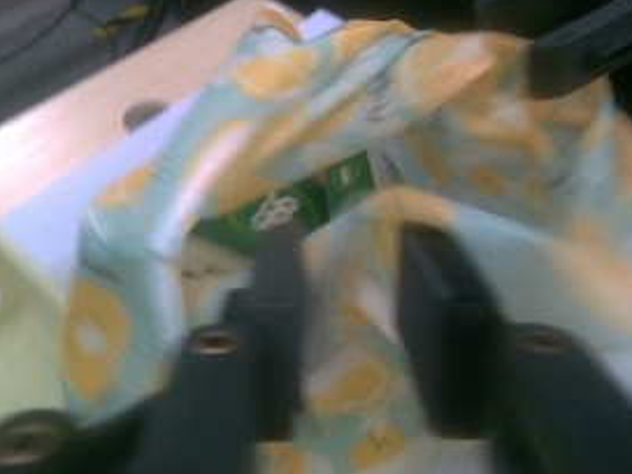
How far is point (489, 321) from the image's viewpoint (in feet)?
0.25

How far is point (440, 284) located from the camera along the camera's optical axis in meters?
0.08

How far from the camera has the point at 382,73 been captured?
174 mm

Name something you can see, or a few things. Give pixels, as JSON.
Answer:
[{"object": "green packet", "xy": [298, 203]}]

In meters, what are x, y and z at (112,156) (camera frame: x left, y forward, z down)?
(0.172, 0.419, -0.068)

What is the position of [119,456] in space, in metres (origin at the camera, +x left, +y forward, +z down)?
(0.025, 0.062, 0.028)

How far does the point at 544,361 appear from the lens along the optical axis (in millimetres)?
65

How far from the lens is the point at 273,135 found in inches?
6.46

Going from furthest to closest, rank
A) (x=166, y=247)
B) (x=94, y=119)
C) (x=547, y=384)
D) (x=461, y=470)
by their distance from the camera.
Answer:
(x=94, y=119) → (x=461, y=470) → (x=166, y=247) → (x=547, y=384)

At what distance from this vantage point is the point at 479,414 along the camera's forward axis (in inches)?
3.15

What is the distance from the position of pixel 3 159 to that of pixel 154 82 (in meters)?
0.16

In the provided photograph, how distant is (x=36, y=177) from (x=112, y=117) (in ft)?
0.31

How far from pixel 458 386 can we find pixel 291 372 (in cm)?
2.6

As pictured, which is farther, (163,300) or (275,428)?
(163,300)

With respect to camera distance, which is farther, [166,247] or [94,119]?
[94,119]

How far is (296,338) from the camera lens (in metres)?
0.08

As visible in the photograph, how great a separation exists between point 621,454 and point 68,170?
1.484 feet

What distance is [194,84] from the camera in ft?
1.67
